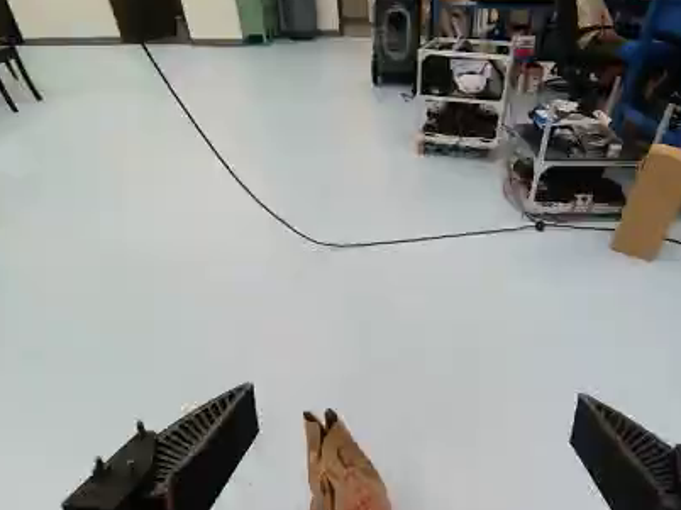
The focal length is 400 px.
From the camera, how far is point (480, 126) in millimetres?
2803

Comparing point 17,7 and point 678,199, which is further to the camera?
point 17,7

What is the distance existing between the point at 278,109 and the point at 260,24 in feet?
11.686

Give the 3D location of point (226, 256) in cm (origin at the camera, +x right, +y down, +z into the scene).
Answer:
(-52.2, 1.8, 204.4)

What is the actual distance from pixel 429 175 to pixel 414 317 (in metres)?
1.384

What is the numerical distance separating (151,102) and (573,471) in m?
4.806

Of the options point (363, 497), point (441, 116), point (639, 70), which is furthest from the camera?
point (441, 116)

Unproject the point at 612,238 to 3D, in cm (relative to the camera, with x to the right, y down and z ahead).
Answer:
(138.5, -10.0, 189.8)

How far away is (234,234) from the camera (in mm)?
2217

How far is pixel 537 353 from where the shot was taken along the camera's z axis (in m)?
1.324

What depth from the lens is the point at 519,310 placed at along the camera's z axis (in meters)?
1.525

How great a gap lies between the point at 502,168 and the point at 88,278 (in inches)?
94.08

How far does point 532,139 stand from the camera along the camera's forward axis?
2177 mm

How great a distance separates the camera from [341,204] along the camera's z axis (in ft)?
7.981

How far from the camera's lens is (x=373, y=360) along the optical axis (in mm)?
1387

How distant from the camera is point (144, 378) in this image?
4.698ft

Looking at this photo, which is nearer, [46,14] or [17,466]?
[17,466]

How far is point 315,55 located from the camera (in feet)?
20.347

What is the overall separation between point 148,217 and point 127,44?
6507mm

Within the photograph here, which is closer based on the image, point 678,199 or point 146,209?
point 678,199

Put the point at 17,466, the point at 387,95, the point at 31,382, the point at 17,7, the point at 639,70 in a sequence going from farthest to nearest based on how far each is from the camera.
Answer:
the point at 17,7 → the point at 387,95 → the point at 639,70 → the point at 31,382 → the point at 17,466

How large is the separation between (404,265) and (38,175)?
2602mm

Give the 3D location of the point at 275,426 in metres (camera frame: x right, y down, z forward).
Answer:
(-0.194, 0.511, 1.205)
